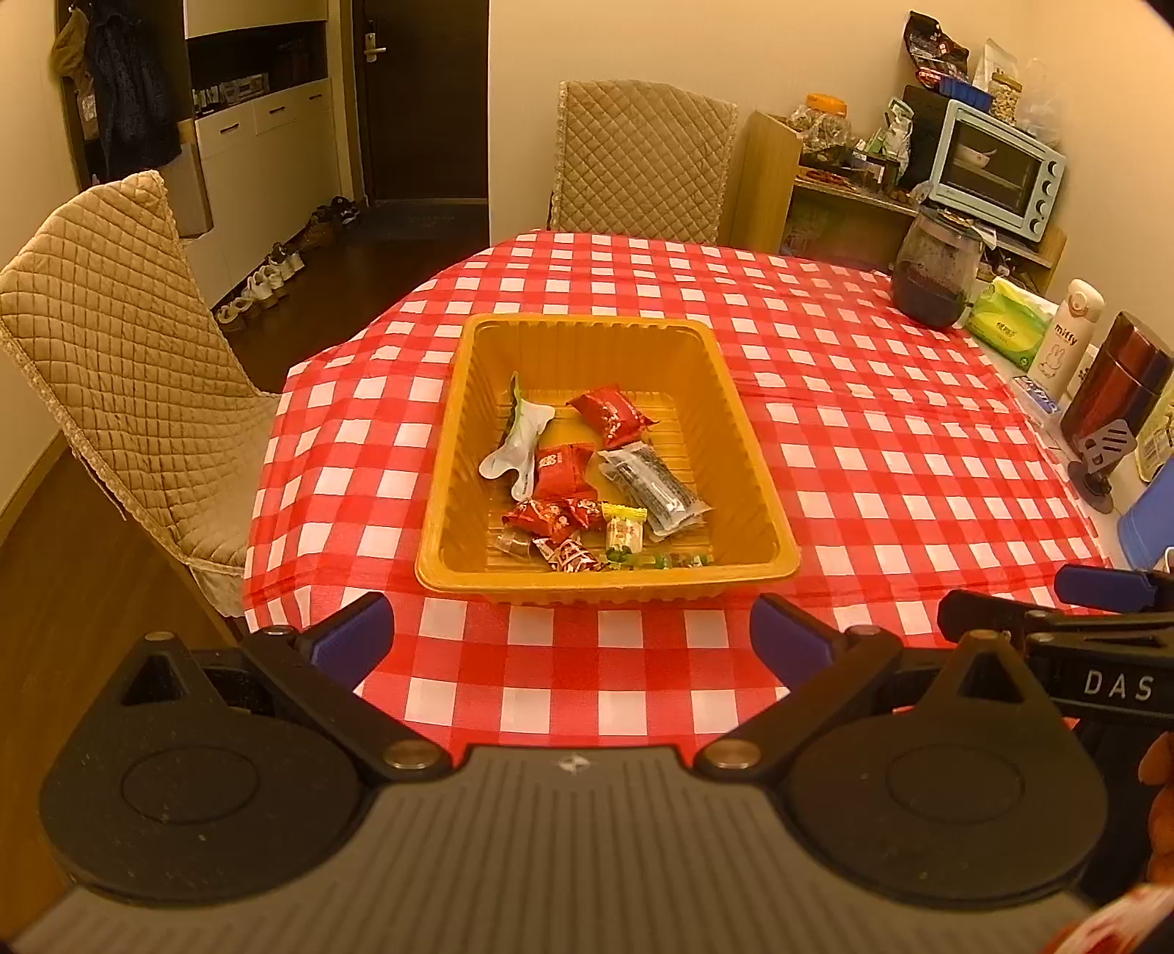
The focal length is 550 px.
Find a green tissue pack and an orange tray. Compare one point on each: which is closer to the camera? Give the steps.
Green tissue pack: at (1012, 319), depth ≈ 62.0 cm
Orange tray: at (666, 365), depth ≈ 48.3 cm
Depths: 48.3 < 62.0
Closer to the camera: orange tray
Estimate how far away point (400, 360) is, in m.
0.509
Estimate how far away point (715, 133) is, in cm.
112.6
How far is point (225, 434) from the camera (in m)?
0.879
